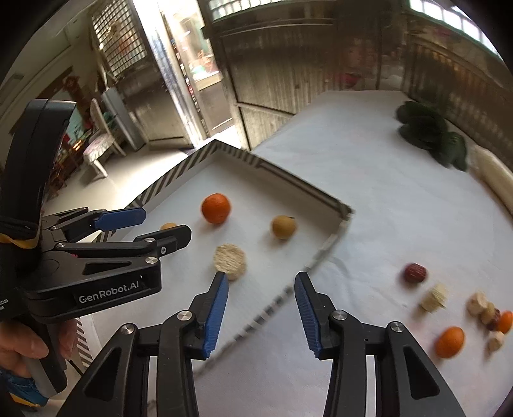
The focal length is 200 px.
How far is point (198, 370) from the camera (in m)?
0.14
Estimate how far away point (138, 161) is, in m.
2.00
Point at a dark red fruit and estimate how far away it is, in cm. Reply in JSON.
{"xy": [416, 272], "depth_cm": 13.9}
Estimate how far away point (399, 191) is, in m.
0.21
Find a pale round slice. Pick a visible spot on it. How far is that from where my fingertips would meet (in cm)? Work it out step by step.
Where the fingertips would meet: pixel (259, 281), depth: about 12.9 cm
Pale round slice: pixel (228, 257), depth: about 18.0 cm
Ahead = object depth - fingertip depth = 18.0 - 12.9 = 5.1 cm
Right of the fingertips: about -2.8 cm
Down from the fingertips: about -0.9 cm
Total distance = sqrt(ahead^2 + right^2 + down^2) = sqrt(5.1^2 + (-2.8)^2 + (-0.9)^2) = 5.9 cm
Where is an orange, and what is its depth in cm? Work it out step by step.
Position in the image: (216, 207)
Edges: (209, 195), (223, 222)
Size in pixels = sqrt((223 - 209)^2 + (222 - 195)^2) = 30 px
True size: about 3.3 cm
Distance from the camera = focal length * true size / size in pixels = 200 * 3.3 / 30 = 22.0 cm
